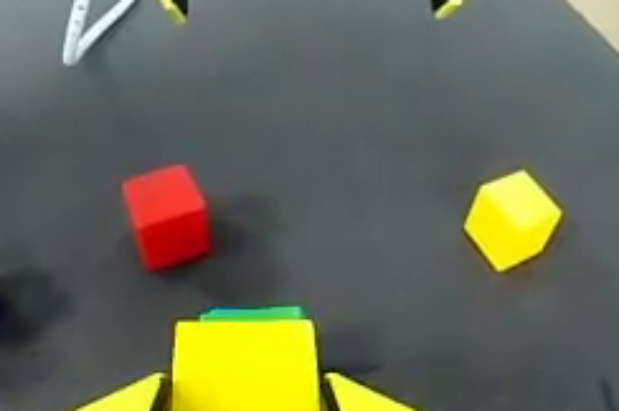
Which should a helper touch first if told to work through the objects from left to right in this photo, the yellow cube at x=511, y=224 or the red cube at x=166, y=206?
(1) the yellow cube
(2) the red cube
2
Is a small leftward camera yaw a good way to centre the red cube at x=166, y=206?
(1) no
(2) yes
2
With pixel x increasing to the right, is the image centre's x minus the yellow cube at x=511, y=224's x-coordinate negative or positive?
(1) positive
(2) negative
2
